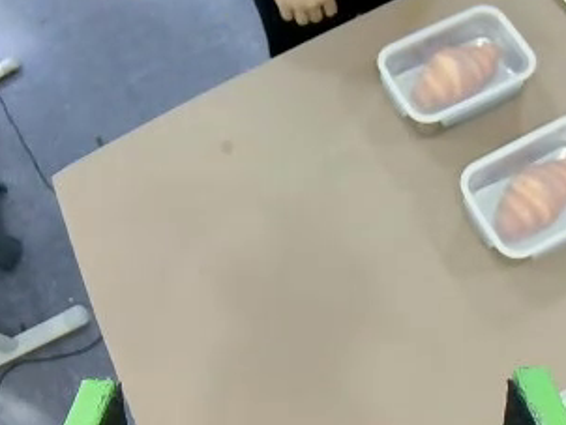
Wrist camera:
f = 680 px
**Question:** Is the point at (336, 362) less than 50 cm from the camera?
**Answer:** no

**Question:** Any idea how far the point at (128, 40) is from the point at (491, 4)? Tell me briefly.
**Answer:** That's roughly 155.3 cm.

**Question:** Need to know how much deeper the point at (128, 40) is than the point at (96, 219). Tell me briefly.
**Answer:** That's about 128.8 cm.

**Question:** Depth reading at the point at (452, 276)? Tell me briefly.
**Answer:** 80.5 cm or so.

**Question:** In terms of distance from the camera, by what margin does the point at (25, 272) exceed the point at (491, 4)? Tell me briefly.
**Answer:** 103.2 cm, approximately.

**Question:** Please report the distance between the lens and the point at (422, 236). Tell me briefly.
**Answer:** Its depth is about 83.2 cm.

